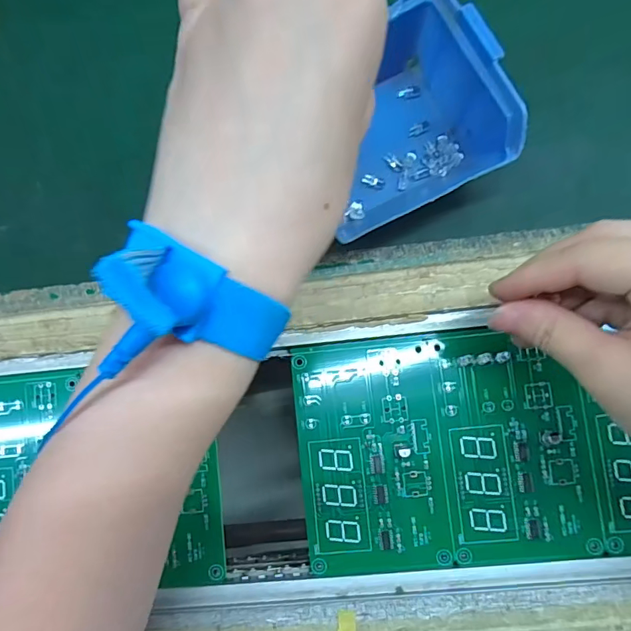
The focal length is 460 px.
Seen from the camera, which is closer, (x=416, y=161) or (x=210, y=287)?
(x=210, y=287)

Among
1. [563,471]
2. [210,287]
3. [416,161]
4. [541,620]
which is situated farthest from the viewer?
[416,161]

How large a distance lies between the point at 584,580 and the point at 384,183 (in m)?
0.233

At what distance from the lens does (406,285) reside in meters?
0.263

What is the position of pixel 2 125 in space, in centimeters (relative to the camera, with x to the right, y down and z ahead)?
(-19.3, -11.4, 29.1)

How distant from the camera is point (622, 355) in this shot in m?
0.184

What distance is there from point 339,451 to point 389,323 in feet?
0.252

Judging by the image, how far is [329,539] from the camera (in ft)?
0.780

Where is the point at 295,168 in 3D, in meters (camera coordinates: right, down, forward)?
(-0.006, -0.041, 0.140)

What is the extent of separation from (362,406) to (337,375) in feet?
0.072

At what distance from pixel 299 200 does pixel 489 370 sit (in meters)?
0.168

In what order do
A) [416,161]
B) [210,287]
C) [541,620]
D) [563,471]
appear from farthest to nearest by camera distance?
[416,161]
[563,471]
[541,620]
[210,287]

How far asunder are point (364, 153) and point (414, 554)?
0.223 metres

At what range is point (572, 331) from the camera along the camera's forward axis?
20.1 cm

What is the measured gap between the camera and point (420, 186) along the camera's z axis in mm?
277

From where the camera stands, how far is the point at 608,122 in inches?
11.39

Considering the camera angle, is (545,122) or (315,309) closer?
(315,309)

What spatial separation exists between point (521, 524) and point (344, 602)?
0.103 metres

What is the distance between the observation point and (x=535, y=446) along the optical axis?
0.822 ft

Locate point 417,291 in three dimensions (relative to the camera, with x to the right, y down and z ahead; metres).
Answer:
(0.055, -0.011, 0.262)

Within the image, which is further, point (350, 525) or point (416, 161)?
point (416, 161)

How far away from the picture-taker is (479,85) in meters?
0.251

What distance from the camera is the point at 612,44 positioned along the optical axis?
0.985 feet
